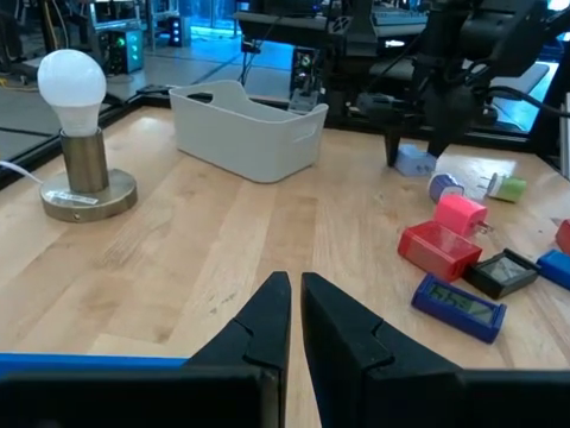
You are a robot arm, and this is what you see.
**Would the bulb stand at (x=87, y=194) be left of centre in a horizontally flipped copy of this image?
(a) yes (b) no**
(b) no

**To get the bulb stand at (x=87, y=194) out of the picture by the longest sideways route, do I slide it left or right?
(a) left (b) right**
(b) right

